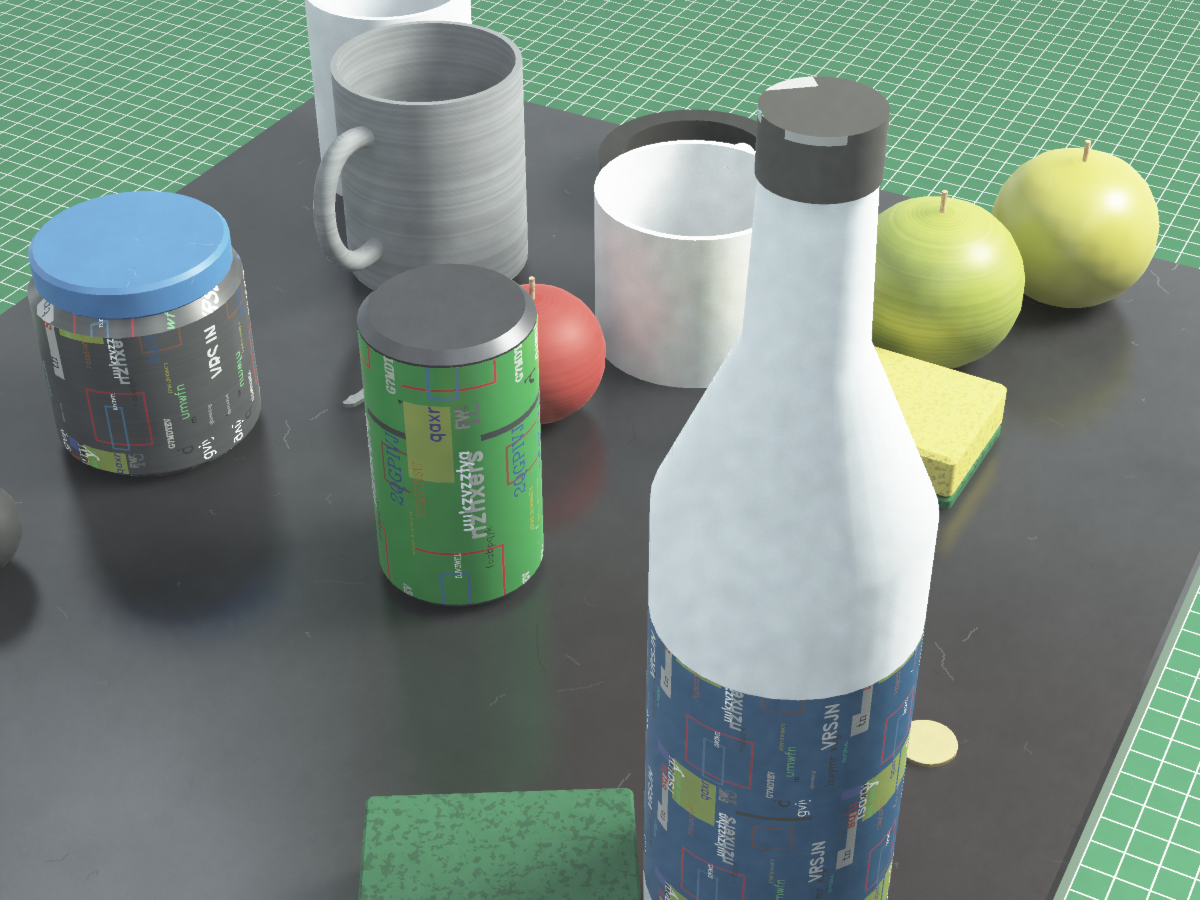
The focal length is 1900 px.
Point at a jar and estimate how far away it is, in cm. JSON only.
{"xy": [144, 332], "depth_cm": 76.3}
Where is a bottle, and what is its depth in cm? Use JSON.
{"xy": [790, 550], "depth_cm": 46.9}
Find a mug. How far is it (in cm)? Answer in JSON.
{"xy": [425, 152], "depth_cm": 87.1}
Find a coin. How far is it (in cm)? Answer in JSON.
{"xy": [931, 744], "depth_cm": 68.3}
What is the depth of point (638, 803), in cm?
66.4
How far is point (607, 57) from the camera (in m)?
3.000
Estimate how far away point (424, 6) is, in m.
1.010
